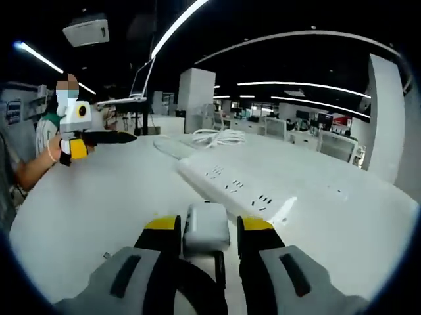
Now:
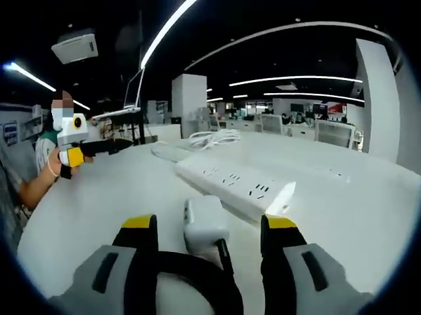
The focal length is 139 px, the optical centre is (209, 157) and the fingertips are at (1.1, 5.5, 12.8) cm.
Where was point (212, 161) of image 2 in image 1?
[215, 162]
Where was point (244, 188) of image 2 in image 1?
[247, 197]
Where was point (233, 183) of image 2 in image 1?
[236, 190]
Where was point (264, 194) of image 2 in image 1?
[267, 206]
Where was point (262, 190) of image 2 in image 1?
[264, 202]
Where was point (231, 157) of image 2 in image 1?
[234, 160]
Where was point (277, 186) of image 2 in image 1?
[280, 200]
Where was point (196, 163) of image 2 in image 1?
[199, 162]
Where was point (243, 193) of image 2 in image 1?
[245, 203]
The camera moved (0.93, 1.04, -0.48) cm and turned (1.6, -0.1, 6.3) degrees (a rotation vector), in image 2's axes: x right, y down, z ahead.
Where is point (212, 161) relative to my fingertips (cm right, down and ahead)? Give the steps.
In image 1: (215, 162)
Lens distortion: small
Without the rotation = (215, 162) rotated by (-1.6, 0.1, -6.3) degrees = (216, 165)
Disparity in x = 216 - 212 = 4 px, too small to triangulate
Depth by eye ~ 26.2 cm
Right of the camera = (x - centre x) * depth / focal length = (212 - 209) * 26.2 / 139 = 0.6 cm
Down from the camera = (y - centre y) * depth / focal length = (161 - 157) * 26.2 / 139 = 0.8 cm
Offset = (right, down, depth) - fingertips = (0.6, 0.8, 26.2) - (1.1, 5.5, 12.8) = (-0.5, -4.7, 13.4) cm
If I closed now, would that point be between the fingertips? no
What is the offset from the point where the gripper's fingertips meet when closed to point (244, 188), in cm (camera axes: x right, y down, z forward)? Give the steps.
In image 1: (247, 197)
Lens distortion: small
Without the rotation = (247, 197) rotated by (-1.6, 0.1, -6.3) degrees = (252, 197)
Disparity in y = 197 - 188 = 9 px, too small to triangulate
Depth by eye ~ 16.8 cm
Right of the camera ~ 4.4 cm
Down from the camera ~ 4.0 cm
Offset = (right, down, depth) - fingertips = (4.4, 4.0, 16.8) - (1.1, 5.5, 12.8) = (3.3, -1.5, 4.0) cm
If I closed now, would that point be between the fingertips? no
